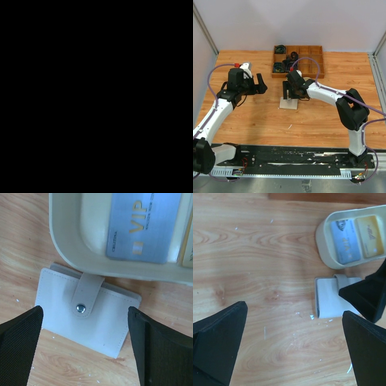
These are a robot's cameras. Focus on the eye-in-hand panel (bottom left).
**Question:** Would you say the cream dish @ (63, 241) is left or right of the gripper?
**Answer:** Left.

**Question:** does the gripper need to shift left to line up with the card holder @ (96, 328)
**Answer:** No.

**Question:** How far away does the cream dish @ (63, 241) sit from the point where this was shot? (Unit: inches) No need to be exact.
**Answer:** Roughly 6 inches.

